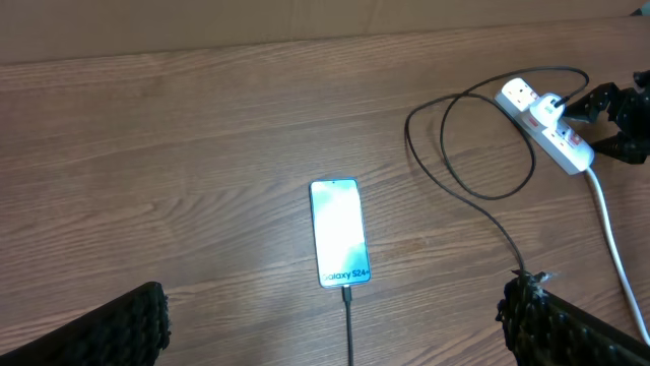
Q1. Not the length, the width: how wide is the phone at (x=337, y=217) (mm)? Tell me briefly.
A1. It measures about 74 millimetres.

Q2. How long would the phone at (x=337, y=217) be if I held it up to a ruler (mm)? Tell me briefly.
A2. around 154 millimetres

